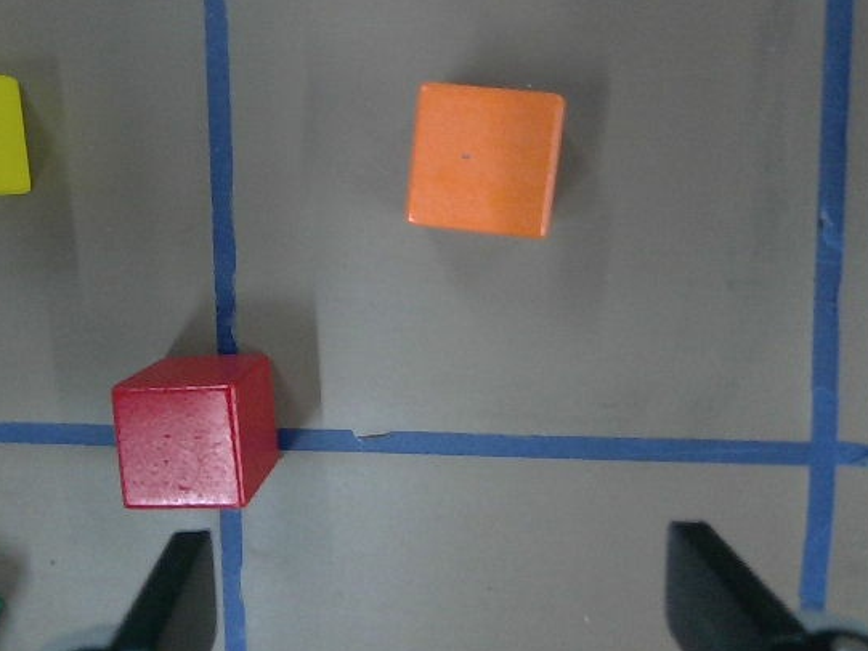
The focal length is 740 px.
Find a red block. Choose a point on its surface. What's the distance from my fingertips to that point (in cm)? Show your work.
Where the fingertips would meet: at (436, 547), depth ≈ 16.0 cm
Red block: at (193, 417), depth ≈ 27.7 cm
Ahead = object depth − fingertip depth = 27.7 − 16.0 = 11.7 cm
Right of the fingertips ≈ -8.3 cm
Down from the fingertips ≈ -0.4 cm
Total distance = √(ahead² + right² + down²) = √(11.7² + (-8.3)² + (-0.4)²) = 14.4 cm
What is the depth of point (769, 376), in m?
0.295
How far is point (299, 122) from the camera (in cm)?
30.8
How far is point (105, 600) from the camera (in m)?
0.344
